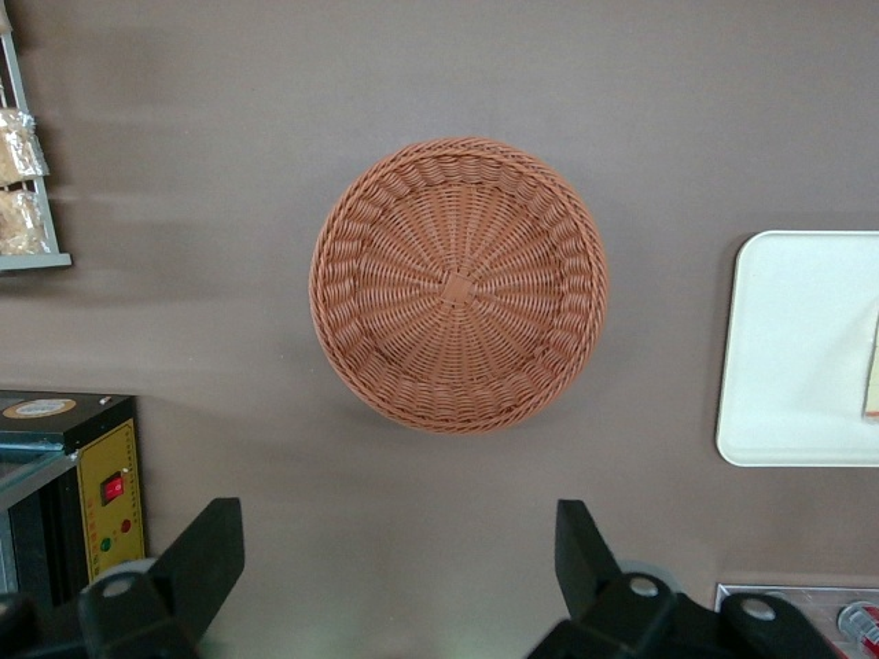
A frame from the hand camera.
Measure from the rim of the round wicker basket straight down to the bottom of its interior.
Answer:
4.9 cm.
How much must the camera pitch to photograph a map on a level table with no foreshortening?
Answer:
11 degrees.
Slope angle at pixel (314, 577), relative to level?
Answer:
0 degrees.
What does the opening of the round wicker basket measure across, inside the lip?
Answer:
27.4 cm.
